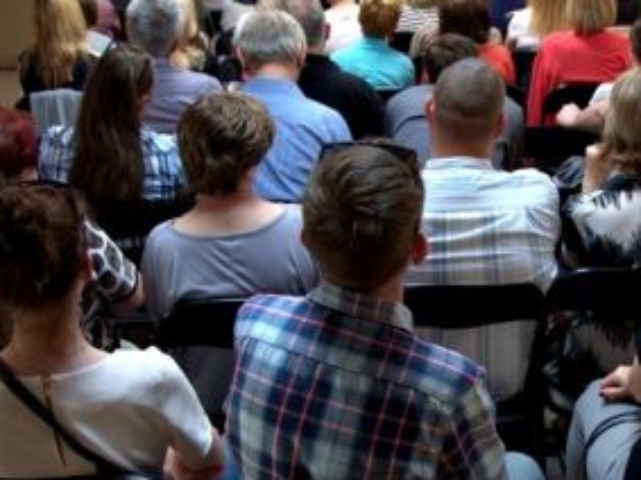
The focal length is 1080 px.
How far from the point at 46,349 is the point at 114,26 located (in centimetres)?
442

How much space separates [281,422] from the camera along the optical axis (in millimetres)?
1766

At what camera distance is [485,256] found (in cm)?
268

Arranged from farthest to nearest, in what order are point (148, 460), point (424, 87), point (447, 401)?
point (424, 87) > point (148, 460) > point (447, 401)

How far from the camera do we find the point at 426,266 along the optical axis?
106 inches

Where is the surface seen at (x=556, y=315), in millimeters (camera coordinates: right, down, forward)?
(646, 208, 2914)

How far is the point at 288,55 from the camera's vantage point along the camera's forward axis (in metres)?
3.88

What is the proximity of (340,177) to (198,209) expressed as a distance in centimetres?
107

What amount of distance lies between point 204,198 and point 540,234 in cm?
84

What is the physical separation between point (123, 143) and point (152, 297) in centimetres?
66

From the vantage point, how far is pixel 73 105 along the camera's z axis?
4.29m

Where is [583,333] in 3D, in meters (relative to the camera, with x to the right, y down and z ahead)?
(0.69, 0.25, 2.77)

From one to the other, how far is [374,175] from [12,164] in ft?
4.18

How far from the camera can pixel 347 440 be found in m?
1.73

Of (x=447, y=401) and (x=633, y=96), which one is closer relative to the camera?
(x=447, y=401)

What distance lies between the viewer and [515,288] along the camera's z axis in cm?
254

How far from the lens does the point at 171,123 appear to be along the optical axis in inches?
160

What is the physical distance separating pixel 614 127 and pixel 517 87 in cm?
276

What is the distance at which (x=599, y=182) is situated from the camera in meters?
3.02

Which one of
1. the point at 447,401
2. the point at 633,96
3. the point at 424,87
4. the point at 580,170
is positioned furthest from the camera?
the point at 424,87

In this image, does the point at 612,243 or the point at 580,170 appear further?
the point at 580,170

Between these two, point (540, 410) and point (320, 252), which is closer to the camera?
point (320, 252)

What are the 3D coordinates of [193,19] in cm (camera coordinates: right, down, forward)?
(-58, -103, 526)
